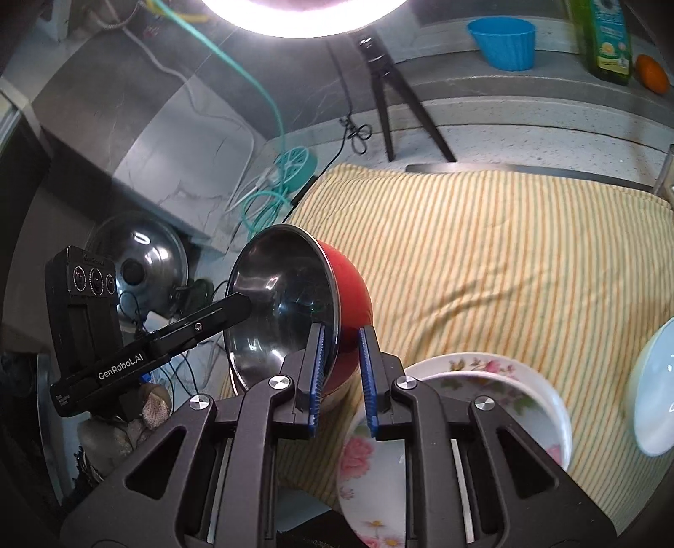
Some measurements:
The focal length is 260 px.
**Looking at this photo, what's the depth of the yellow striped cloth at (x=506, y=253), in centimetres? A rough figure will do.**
21 centimetres

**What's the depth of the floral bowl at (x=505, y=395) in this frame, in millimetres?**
135 millimetres

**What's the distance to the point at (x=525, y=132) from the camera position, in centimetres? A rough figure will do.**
28 centimetres

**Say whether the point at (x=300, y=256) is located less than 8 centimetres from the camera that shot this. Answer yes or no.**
no

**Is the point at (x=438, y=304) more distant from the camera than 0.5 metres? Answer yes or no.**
no

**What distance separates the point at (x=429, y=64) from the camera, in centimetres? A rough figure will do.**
33 centimetres

